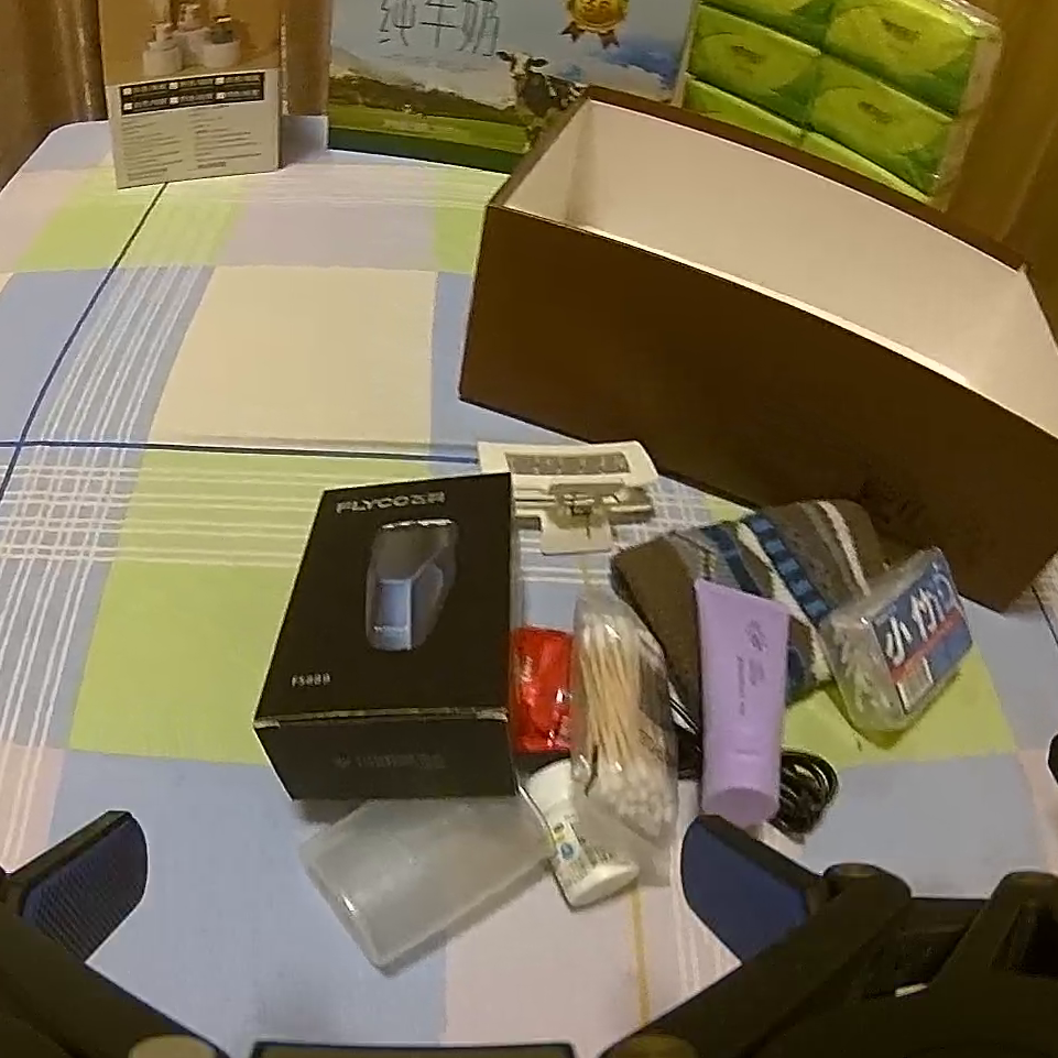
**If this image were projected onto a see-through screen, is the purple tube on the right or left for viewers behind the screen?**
left

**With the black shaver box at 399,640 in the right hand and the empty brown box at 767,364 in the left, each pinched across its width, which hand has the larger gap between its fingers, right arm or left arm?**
left arm

